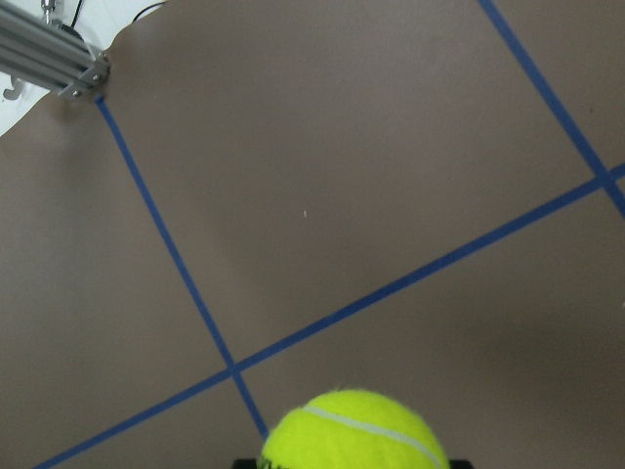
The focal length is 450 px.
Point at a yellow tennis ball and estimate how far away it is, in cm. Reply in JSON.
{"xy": [353, 429], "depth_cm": 13.5}
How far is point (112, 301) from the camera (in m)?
0.52
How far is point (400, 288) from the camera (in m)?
0.42
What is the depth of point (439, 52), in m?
0.42
